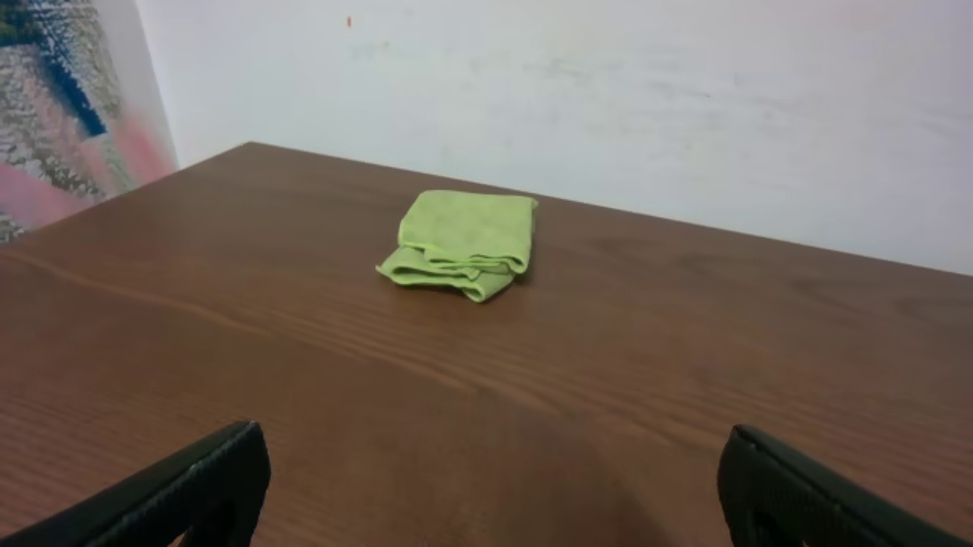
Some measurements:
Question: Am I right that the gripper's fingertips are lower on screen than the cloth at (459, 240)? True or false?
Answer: True

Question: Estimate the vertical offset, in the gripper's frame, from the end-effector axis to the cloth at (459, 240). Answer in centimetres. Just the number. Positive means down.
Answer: 9.7

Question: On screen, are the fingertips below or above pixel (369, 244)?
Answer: Below

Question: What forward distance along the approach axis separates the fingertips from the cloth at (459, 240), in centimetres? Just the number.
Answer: 34.3

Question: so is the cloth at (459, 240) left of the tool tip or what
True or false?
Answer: True

